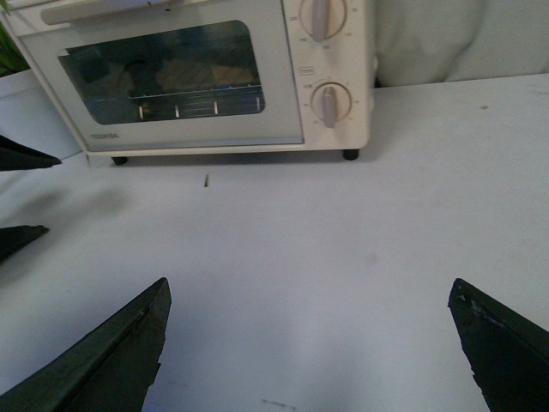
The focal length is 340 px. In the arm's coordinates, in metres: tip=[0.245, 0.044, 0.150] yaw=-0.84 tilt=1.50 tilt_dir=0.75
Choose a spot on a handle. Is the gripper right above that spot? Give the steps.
Handle: at (67, 13)
Spot straight below the gripper: below the picture
Offset right in the picture ≈ -0.186 m
Offset up in the picture ≈ 0.279 m
Picture right, in the arm's axes = (cos(yaw), sin(yaw)) = (cos(-0.84), sin(-0.84)) = (0.667, -0.745)
Picture up, in the arm's axes = (-sin(yaw), cos(yaw)) = (0.745, 0.667)
Move = offset right × picture right + offset up × picture up = -0.186 × (0.667, -0.745) + 0.279 × (0.745, 0.667) = (0.084, 0.325) m
Goal = tip + move = (0.245, 0.044) + (0.084, 0.325) = (0.329, 0.369) m
Length of the move = √(0.084² + 0.325²) = 0.336 m
Lined up (within 0.02 m)? 0.336 ≥ 0.02, so no
